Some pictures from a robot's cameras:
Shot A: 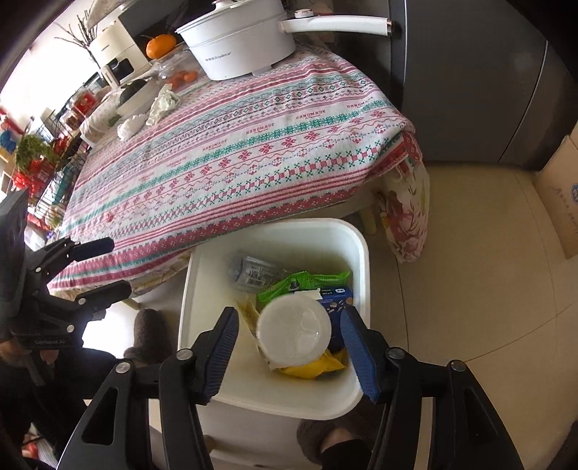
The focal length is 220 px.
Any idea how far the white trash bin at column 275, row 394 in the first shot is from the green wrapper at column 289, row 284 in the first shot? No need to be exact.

156 mm

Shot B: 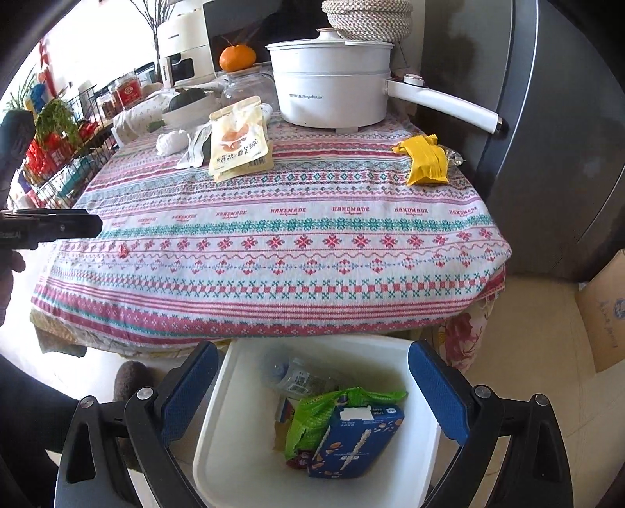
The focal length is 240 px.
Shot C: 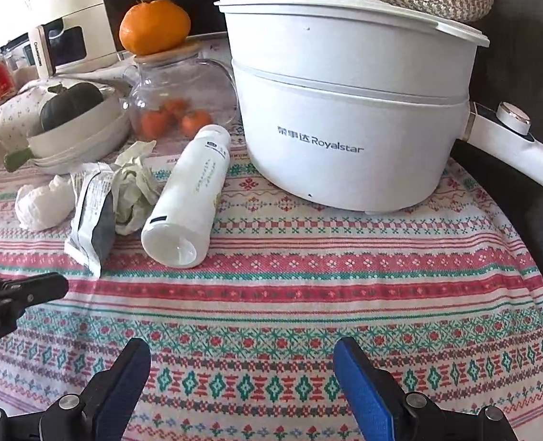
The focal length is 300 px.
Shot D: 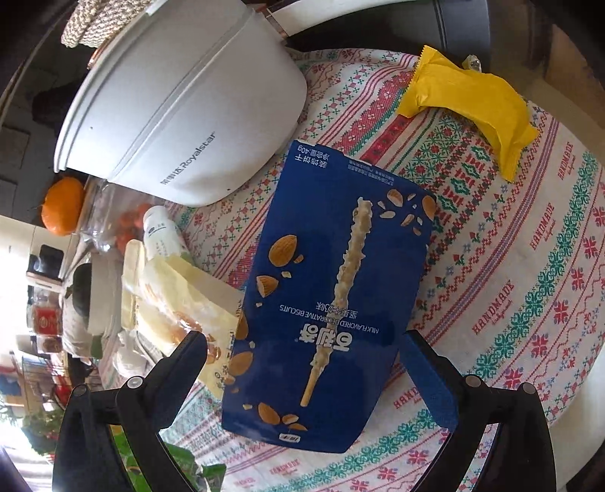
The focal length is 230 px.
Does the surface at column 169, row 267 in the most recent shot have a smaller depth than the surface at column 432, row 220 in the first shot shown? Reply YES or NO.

YES

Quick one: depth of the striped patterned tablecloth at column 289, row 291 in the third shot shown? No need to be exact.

207 mm

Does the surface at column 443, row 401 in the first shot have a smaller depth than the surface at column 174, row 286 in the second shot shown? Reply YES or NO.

YES

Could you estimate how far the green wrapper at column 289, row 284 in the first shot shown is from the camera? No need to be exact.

321 mm

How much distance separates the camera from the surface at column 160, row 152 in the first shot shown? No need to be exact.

323 mm

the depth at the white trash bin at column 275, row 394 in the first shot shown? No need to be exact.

238 mm

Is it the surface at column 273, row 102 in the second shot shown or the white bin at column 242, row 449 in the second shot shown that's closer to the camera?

The white bin at column 242, row 449 in the second shot shown

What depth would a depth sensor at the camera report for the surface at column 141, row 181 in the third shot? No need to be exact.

243 mm

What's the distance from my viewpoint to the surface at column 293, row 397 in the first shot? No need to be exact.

230 mm

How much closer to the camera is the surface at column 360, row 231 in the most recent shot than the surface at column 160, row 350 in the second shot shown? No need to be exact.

116 mm

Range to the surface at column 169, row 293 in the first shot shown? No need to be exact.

581 mm

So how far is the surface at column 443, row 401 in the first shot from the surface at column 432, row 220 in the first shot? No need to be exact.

537 mm

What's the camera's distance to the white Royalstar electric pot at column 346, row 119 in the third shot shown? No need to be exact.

187 mm

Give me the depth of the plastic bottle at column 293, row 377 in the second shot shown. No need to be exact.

262 mm

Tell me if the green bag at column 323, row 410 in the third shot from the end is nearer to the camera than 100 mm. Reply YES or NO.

NO

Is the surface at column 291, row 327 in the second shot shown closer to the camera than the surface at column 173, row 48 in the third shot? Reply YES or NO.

YES

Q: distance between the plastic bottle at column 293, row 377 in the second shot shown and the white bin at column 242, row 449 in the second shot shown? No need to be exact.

120 mm

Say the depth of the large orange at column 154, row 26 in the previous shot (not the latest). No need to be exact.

253 mm

